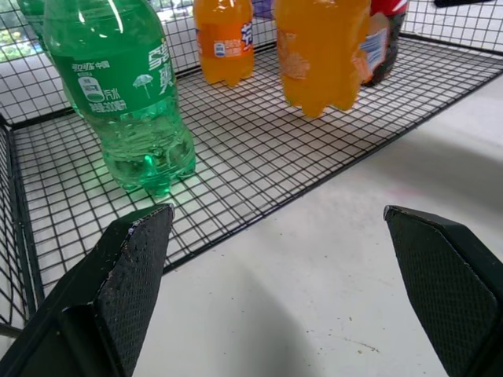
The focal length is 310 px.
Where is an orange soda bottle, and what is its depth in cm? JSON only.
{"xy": [222, 20], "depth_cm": 31.1}
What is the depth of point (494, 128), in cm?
24.9
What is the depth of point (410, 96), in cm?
30.5
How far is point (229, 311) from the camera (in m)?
0.154
